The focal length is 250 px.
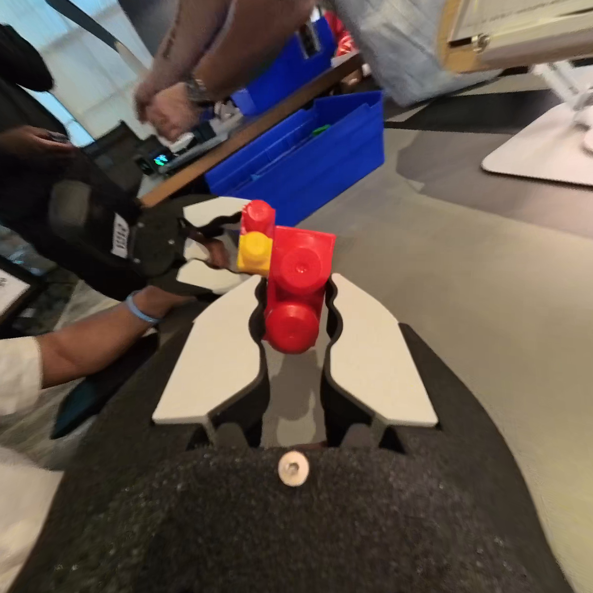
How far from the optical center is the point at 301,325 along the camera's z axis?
122 millimetres

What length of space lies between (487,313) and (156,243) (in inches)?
12.51

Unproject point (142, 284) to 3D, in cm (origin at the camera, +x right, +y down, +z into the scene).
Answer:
(-58.3, -4.6, 94.0)

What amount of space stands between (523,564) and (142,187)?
0.977 meters

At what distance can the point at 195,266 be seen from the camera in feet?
0.839

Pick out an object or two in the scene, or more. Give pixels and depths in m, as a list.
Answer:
- red two-stud block (296, 282): 0.113 m
- blue bin (321, 160): 0.376 m
- blue wristband (140, 314): 0.379 m

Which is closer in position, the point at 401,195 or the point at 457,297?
the point at 457,297

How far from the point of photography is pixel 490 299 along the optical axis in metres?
0.212

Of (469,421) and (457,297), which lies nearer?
(469,421)

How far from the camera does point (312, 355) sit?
0.250 meters

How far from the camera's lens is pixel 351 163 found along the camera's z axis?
15.97 inches

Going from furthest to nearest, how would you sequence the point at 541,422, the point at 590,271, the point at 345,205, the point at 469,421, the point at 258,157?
1. the point at 258,157
2. the point at 345,205
3. the point at 590,271
4. the point at 541,422
5. the point at 469,421

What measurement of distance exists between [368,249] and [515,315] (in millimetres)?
162

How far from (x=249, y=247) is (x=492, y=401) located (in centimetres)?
21.3

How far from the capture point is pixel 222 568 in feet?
0.124

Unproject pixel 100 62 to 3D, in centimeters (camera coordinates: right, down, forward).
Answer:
(-260.4, -310.4, 330.0)

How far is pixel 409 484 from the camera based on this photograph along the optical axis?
4.7 centimetres

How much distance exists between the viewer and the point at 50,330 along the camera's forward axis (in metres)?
2.630
